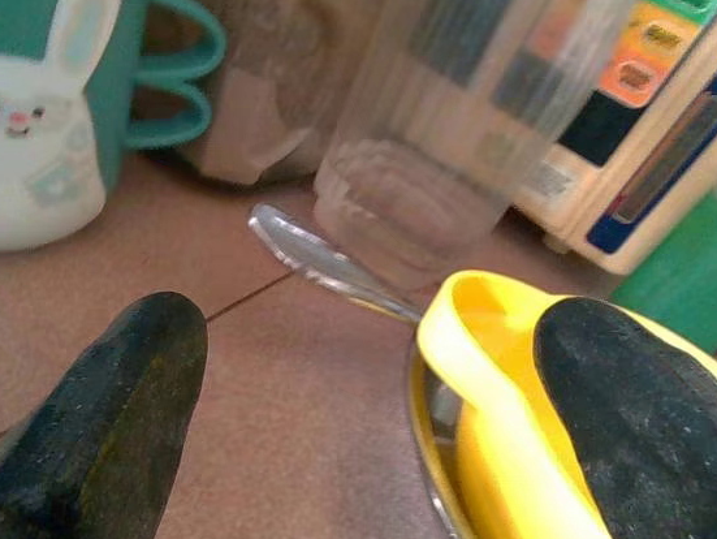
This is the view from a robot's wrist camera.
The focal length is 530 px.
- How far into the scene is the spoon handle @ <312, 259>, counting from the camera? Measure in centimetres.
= 23.6
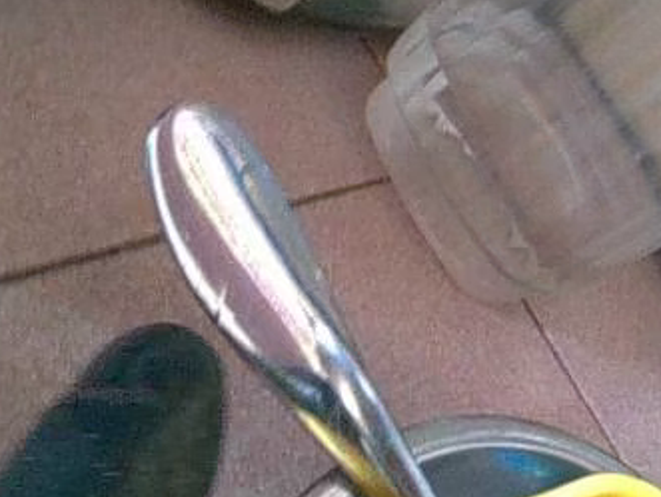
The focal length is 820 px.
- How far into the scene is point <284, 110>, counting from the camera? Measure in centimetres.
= 20.2
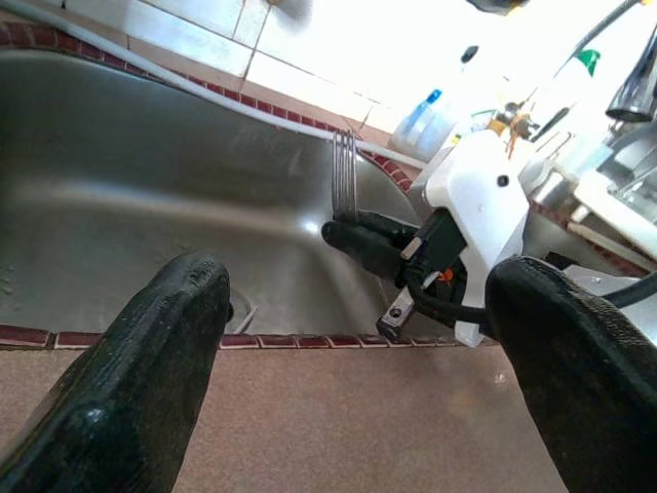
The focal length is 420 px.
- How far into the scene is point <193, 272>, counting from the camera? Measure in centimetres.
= 8.5
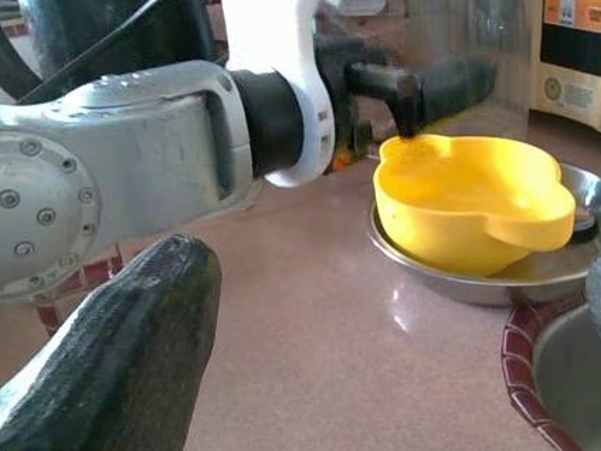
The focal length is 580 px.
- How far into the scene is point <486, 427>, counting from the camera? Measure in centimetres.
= 24.0
